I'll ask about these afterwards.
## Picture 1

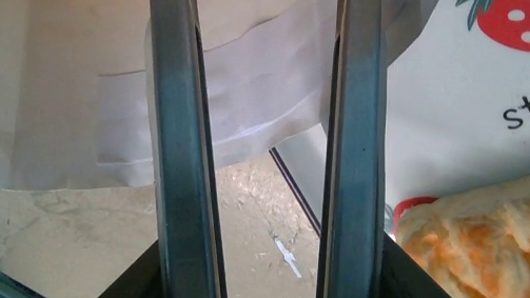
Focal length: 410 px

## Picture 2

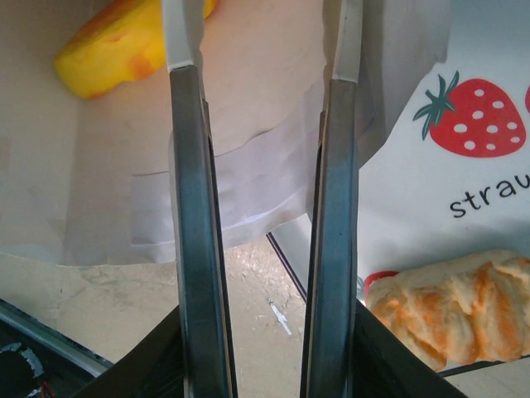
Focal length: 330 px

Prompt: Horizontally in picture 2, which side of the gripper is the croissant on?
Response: right

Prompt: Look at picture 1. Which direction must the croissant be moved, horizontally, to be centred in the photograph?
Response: left

